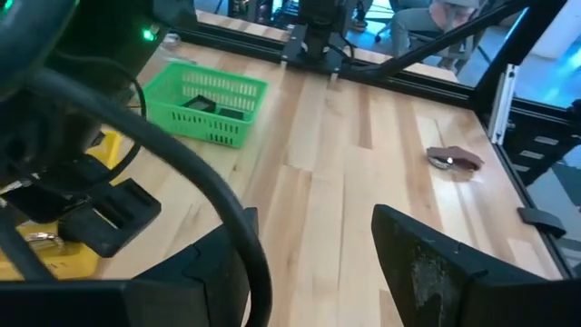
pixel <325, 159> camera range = 43.1 cm
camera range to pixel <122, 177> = 34.6 cm
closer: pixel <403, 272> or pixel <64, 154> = pixel <403, 272>
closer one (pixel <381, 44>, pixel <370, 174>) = pixel <370, 174>
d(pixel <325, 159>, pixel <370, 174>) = 6.9 cm
